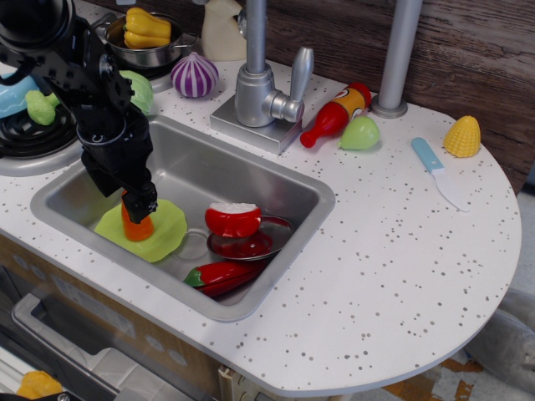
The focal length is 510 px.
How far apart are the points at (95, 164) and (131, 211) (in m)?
0.060
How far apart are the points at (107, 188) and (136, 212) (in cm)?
6.9
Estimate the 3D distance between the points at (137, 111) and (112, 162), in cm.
4.9
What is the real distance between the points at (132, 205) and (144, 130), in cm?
6.8
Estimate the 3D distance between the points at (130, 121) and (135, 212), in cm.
8.6
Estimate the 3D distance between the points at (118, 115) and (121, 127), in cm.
1.3
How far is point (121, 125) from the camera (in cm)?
42.2
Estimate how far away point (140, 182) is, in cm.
44.5
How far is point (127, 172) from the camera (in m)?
0.451
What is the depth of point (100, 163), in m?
0.451
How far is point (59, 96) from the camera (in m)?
0.383
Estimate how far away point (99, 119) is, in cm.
39.8
